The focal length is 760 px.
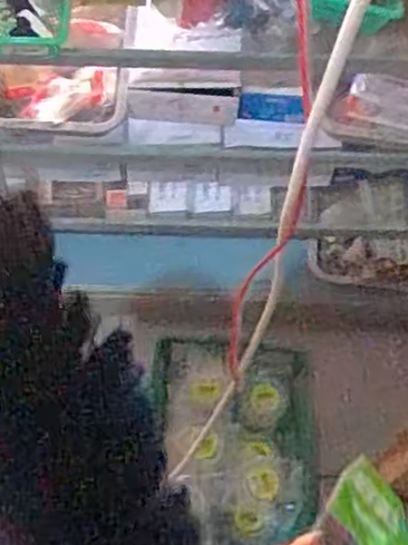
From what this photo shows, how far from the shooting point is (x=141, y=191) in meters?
1.598

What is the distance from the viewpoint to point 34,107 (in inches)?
46.49

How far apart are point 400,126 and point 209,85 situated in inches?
12.17

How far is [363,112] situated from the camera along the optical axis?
1.192 meters

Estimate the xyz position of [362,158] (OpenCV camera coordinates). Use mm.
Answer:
(261, -189, 1257)

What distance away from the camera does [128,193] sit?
1610 mm

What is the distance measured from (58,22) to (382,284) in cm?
92.6

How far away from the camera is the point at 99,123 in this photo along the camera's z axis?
45.68 inches

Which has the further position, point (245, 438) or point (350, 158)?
point (350, 158)

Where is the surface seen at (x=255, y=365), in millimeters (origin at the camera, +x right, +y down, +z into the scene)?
(77, 135, 1187)

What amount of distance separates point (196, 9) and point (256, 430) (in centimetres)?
60.5

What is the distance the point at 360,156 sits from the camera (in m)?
1.255

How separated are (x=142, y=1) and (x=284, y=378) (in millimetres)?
594

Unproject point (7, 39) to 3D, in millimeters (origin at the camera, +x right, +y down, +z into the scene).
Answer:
(-259, -306, 964)

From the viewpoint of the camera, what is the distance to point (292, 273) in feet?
5.425

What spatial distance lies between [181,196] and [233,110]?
1.352ft

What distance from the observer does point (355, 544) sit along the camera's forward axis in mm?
462

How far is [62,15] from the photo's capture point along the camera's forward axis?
3.262ft

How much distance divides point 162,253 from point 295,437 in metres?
0.598
